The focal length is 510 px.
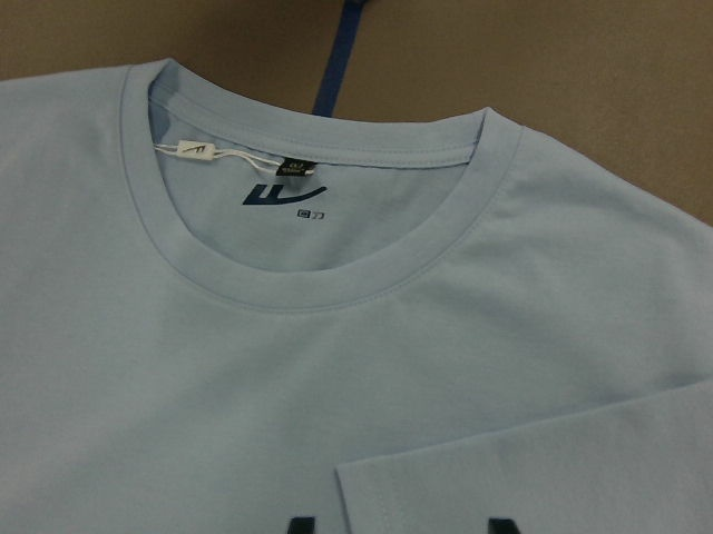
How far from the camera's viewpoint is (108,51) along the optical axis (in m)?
0.272

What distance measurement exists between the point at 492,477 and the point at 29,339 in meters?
0.211

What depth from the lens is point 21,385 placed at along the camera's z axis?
22.8 cm

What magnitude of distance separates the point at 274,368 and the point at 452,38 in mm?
183

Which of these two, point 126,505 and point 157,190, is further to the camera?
point 157,190

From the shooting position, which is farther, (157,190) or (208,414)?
(157,190)

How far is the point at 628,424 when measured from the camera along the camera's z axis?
0.673 feet

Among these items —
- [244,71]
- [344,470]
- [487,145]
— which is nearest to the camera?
[344,470]

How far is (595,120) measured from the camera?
0.790 ft

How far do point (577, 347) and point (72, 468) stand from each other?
0.218 metres

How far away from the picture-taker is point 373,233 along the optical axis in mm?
234

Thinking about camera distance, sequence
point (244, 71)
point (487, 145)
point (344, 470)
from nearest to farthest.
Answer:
point (344, 470) < point (487, 145) < point (244, 71)

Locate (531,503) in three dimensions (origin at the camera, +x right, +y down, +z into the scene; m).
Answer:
(0.068, 0.093, 0.200)

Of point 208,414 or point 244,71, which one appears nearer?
point 208,414

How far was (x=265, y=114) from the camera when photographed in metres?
0.255

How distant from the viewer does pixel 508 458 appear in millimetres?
205

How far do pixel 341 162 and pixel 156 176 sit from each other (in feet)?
0.297

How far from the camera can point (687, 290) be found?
0.217 metres

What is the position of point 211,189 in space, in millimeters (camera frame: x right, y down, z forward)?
(-70, -36, 247)

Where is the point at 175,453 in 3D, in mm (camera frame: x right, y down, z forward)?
(-76, 79, 215)

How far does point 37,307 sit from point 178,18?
16.5cm

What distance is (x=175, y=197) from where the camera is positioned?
0.247m

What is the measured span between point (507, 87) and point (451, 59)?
0.102 ft
